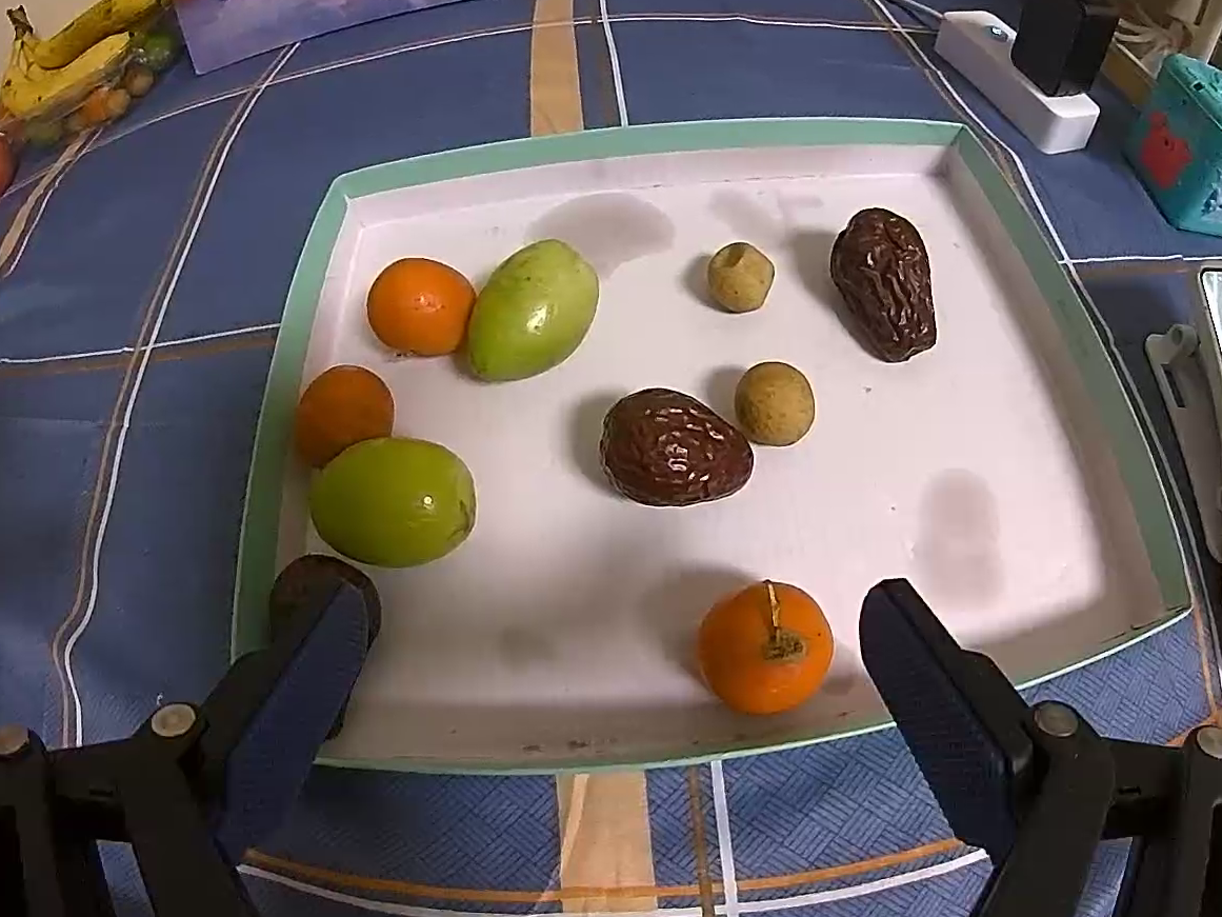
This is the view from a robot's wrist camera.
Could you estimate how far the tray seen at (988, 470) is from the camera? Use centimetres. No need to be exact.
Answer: 19
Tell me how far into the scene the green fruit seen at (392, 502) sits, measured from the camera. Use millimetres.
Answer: 169
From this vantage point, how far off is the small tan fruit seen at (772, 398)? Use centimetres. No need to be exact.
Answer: 19
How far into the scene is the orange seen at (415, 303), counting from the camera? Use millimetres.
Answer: 208
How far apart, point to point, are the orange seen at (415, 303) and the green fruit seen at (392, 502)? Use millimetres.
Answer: 72
